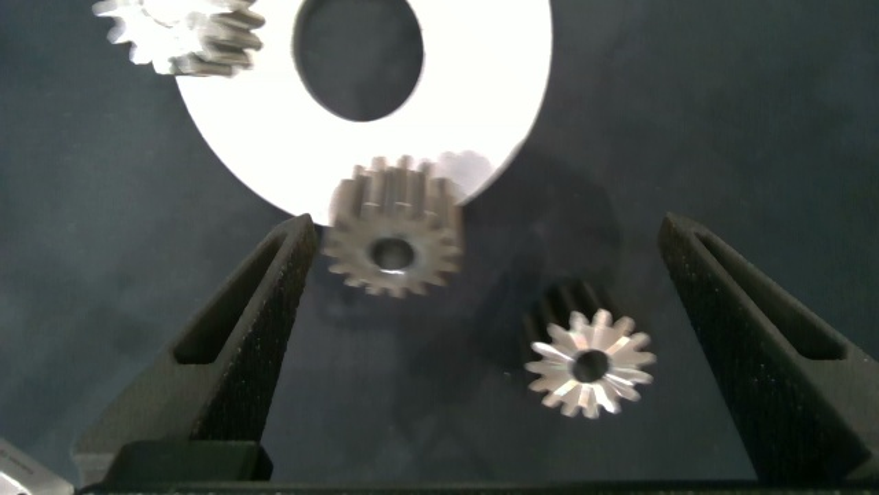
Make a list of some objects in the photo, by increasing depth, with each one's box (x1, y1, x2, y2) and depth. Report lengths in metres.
1. silver metal gear: [92, 0, 265, 76]; 0.130 m
2. silver metal gear: [323, 157, 463, 297]; 0.138 m
3. white ring: [177, 0, 552, 224]; 0.160 m
4. silver metal gear: [526, 309, 655, 419]; 0.179 m

